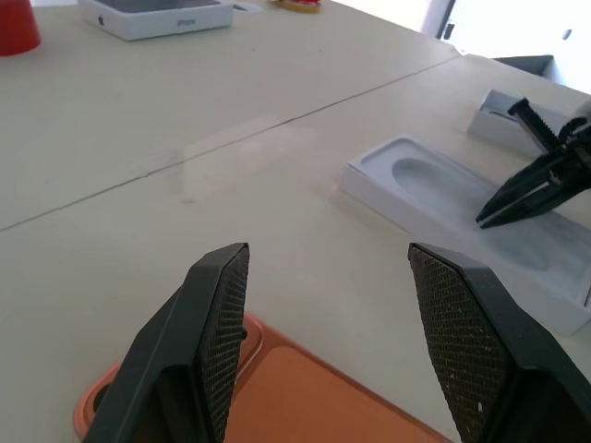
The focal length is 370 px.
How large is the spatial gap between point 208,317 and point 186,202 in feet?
0.662

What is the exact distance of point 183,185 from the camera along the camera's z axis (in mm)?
269

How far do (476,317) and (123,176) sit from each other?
26.1 cm

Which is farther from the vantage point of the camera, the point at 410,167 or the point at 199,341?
the point at 410,167

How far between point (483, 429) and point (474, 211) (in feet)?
0.812

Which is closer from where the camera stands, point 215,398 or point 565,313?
point 215,398

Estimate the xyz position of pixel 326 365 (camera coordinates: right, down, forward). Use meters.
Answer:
(0.014, 0.065, 0.164)

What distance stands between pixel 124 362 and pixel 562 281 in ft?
0.895

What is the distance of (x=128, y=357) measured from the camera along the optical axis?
0.060 meters

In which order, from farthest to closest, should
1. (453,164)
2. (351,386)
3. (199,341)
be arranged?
(453,164), (351,386), (199,341)

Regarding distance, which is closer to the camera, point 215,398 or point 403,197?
point 215,398

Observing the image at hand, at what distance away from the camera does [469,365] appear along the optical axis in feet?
0.223

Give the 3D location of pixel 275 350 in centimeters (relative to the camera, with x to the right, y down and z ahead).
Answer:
(-0.9, 5.7, 16.5)

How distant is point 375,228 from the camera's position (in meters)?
0.268

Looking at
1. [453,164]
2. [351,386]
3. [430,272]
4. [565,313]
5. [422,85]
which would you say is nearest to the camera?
[430,272]

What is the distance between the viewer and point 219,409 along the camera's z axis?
6.9 cm

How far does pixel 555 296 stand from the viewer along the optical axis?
0.717 ft

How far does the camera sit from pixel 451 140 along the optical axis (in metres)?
0.399

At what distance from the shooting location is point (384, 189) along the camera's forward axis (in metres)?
0.270

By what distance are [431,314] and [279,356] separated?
0.092 m

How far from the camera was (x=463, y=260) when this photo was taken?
8.1 centimetres

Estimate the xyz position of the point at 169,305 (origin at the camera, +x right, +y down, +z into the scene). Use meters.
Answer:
(-0.024, 0.015, 0.068)

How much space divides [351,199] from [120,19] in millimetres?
370
